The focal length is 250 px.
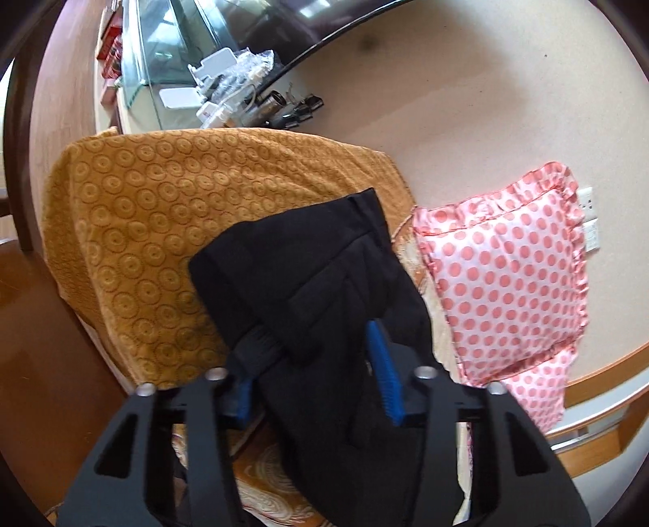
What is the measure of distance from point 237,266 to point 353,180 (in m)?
0.23

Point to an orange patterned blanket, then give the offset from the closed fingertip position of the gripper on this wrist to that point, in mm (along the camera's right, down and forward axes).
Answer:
[162,211], offset (-75, -60, -33)

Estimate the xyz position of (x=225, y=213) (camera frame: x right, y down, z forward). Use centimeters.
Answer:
(-5.4, -2.8, 12.8)

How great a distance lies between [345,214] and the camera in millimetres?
181

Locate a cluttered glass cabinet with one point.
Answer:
(211, 81)

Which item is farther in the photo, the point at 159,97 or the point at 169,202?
the point at 159,97

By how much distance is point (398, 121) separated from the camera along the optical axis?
52.9cm

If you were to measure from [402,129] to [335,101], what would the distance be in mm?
199

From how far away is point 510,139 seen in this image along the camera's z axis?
0.41 meters

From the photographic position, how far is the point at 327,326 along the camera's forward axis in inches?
4.48

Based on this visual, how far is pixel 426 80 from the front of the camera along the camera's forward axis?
451 mm

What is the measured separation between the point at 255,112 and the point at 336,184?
17.73 inches

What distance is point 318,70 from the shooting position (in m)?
0.55

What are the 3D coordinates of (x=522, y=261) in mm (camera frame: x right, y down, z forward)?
(432, -7, 412)

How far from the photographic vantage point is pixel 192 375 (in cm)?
8.8

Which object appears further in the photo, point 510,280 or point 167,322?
point 510,280

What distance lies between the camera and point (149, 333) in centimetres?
7.9

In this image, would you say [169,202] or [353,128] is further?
[353,128]

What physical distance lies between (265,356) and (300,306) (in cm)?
2.8
